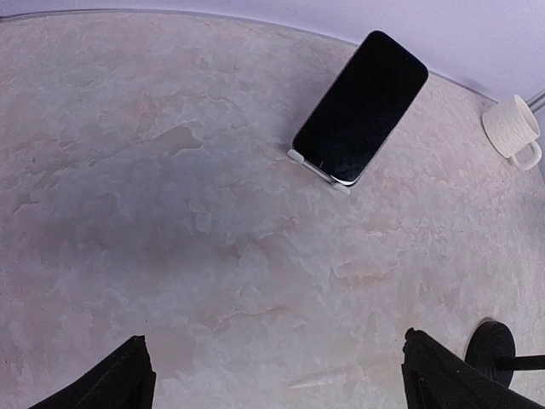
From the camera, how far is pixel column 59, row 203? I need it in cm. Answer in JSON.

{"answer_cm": 20.0}

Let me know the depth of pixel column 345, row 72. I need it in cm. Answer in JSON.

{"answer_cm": 24.9}

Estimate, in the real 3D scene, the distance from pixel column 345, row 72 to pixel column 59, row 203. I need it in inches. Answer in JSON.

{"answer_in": 10.6}

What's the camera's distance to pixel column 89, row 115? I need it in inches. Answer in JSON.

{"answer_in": 9.2}

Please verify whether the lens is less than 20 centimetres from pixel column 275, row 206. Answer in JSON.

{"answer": false}

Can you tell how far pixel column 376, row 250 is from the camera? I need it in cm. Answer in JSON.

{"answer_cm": 27.8}

